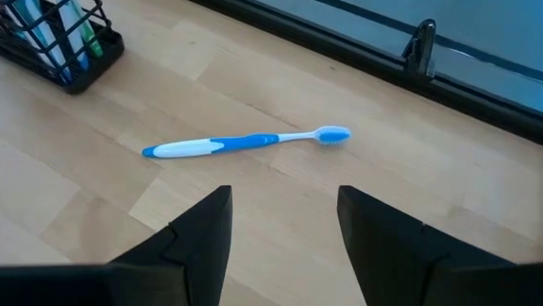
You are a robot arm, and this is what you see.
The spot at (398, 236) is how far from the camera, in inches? 2.8
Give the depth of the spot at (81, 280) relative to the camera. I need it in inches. 1.3
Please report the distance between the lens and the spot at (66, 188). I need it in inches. 9.6
